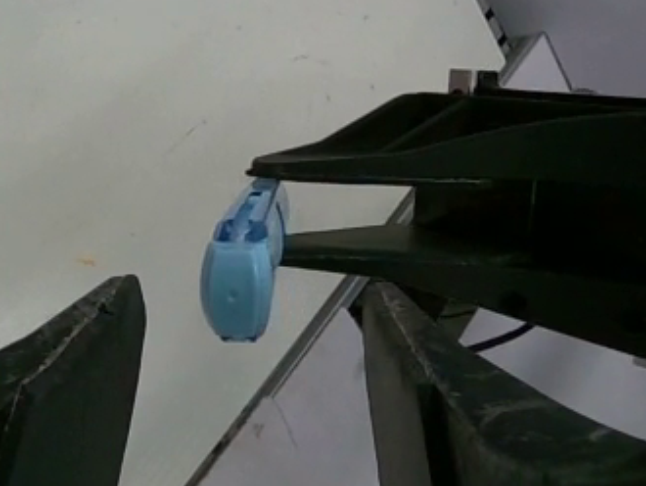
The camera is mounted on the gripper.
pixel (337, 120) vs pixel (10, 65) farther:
pixel (337, 120)
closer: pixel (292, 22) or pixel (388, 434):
pixel (388, 434)
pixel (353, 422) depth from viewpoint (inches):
22.1
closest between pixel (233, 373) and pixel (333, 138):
pixel (333, 138)
